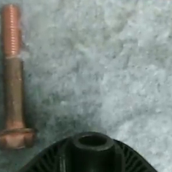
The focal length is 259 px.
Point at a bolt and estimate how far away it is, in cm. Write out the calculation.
Pixel: (14, 82)
Edge pixels: (16, 5), (16, 148)
Span in the image = 148 − 5 = 143 px
Physical span ≈ 7.3 cm
Distance from the camera = focal length × physical span ÷ span in the image = 259 × 7.3 ÷ 143 = 13.2 cm
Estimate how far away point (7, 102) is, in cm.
12.8
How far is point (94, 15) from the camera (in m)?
0.140
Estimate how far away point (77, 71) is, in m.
0.136
